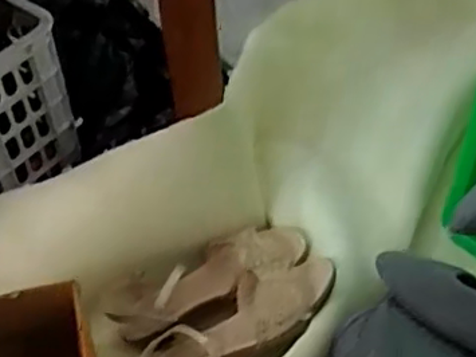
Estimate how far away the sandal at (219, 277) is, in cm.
92.0
